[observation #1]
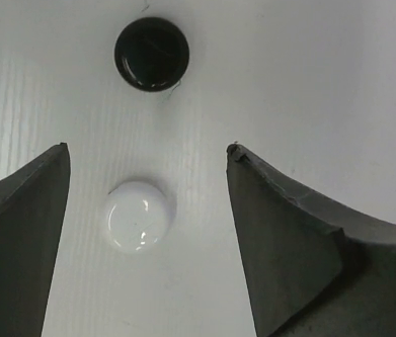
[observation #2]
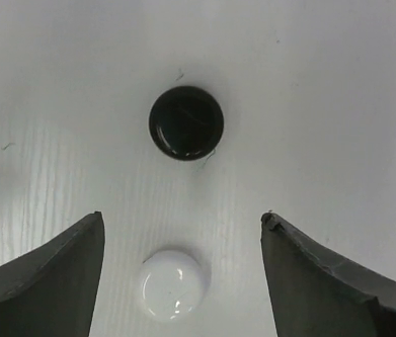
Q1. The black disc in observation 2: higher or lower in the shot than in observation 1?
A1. lower

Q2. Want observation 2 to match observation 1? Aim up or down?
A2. down

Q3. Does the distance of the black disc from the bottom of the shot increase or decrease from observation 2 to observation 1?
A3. increase

